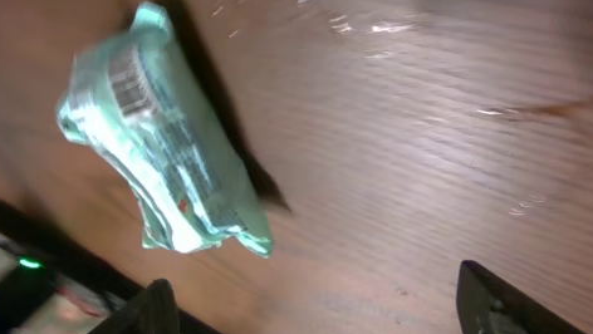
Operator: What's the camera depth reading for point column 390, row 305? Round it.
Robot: 22 cm
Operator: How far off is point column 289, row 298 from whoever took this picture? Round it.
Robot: 28 cm
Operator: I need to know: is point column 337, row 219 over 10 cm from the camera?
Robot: Yes
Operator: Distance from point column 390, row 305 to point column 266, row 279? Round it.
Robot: 9 cm
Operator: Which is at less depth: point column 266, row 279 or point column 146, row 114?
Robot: Point column 146, row 114
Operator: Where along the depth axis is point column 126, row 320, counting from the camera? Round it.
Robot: 7 cm
